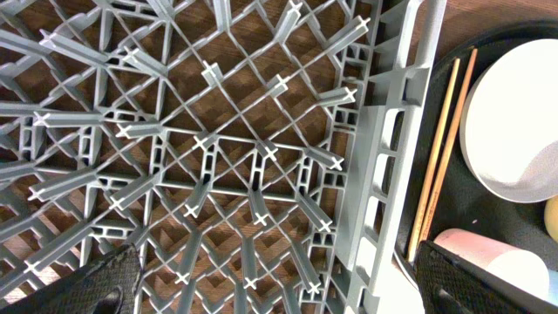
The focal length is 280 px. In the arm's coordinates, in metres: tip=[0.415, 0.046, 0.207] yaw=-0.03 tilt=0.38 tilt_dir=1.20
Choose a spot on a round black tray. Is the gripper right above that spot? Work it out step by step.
Round black tray: at (472, 210)
Where the gripper would land: (252, 171)
Offset right in the image ~ 0.274 m
Offset up in the image ~ -0.054 m
Image right, in the arm's axes = (cos(yaw), sin(yaw)) = (cos(-0.03), sin(-0.03)) = (1.000, -0.030)
Image up, in the arm's axes = (-sin(yaw), cos(yaw)) = (0.030, 1.000)
Move = offset right * image right + offset up * image up = 0.274 * (1.000, -0.030) + (-0.054) * (0.030, 1.000) = (0.272, -0.062) m
Goal = tip + move = (0.415, 0.046) + (0.272, -0.062) = (0.687, -0.016) m
Length of the move = sqrt(0.272**2 + (-0.062)**2) = 0.279 m
Lined up (within 0.02 m)? 0.279 >= 0.02, so no
